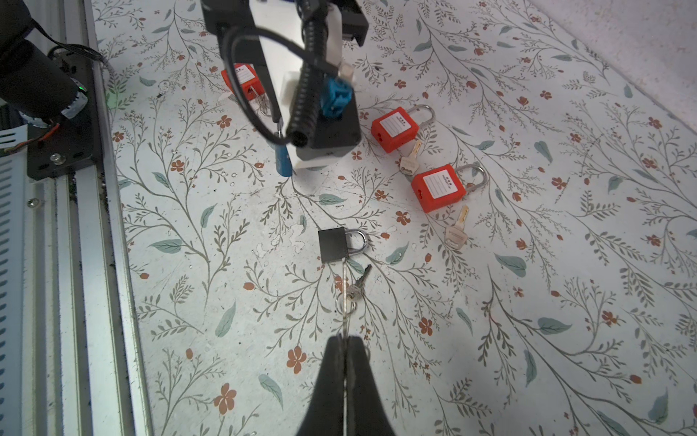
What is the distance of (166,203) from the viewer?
27.4 cm

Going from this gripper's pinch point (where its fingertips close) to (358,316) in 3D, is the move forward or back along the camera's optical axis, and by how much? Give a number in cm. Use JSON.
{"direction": "forward", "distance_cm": 14.0}

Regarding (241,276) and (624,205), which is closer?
(241,276)

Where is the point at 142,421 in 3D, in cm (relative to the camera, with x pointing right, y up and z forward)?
(-16.6, -16.1, 19.9)

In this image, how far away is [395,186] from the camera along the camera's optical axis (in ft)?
0.953

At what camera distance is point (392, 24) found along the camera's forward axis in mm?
408

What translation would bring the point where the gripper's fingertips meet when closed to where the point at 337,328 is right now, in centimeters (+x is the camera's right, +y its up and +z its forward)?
(-0.7, -5.3, 13.5)

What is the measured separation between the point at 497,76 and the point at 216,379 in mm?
498

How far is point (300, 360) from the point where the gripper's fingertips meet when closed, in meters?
0.151

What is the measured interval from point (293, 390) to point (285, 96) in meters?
0.217

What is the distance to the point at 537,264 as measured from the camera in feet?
0.848

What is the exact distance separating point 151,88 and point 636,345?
62.2 centimetres

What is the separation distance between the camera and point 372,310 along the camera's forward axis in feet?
0.776

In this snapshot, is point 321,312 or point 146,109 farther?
point 146,109

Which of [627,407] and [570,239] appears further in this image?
[570,239]

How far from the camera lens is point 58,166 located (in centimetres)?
27.4

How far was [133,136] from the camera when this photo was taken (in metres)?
0.307

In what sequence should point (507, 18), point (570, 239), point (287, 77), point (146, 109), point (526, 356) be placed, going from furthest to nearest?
point (507, 18), point (146, 109), point (570, 239), point (526, 356), point (287, 77)

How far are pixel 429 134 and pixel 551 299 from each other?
217 mm

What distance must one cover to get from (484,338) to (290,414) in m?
0.184

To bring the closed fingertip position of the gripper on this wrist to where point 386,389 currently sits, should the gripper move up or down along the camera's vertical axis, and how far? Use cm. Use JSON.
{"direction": "down", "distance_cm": 9.5}

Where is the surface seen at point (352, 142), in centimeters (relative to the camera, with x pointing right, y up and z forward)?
(0.4, 3.5, 13.2)

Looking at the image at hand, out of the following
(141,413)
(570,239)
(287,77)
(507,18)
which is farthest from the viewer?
(507,18)

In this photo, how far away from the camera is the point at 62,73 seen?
0.288 metres

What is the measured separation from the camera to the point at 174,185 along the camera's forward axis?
0.927 ft

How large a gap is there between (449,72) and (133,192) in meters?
0.444

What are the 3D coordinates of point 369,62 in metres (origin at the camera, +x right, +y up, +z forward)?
(0.036, 0.211, 0.371)
